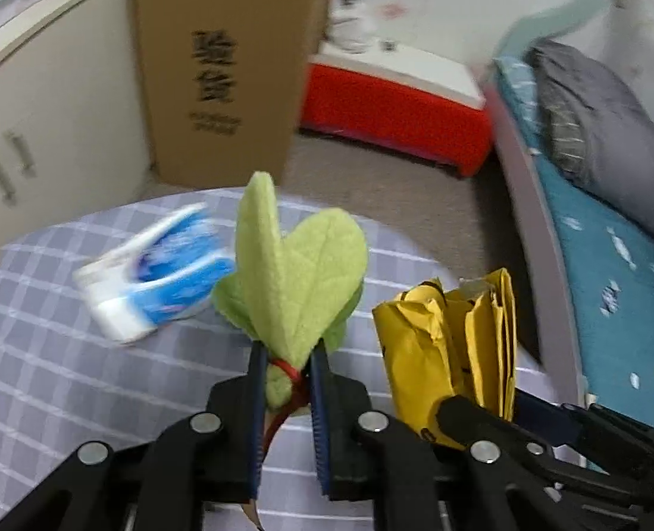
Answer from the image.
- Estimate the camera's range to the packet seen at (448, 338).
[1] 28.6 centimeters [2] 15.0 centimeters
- 2
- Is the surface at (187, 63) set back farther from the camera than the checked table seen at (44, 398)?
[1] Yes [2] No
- 1
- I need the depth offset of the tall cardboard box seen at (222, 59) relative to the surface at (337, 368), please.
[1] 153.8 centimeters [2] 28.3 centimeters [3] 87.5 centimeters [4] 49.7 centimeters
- 4
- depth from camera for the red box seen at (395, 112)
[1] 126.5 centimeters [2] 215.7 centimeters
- 1
